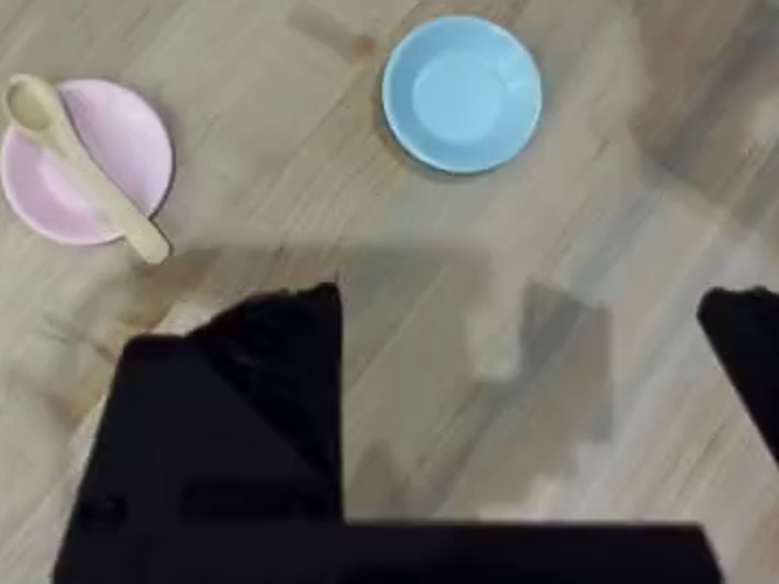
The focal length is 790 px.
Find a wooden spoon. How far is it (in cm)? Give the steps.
Position in the image: (85, 168)
Edges: (9, 81), (169, 247)
Size in the image = √((169 − 9)² + (247 − 81)²) = 231 px
Real size ≈ 10.9 cm
Depth = focal length × real size ÷ size in the image = 790 × 10.9 ÷ 231 = 37.3 cm
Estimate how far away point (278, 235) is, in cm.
38.6
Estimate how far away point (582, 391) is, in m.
0.387
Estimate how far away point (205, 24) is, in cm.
39.5
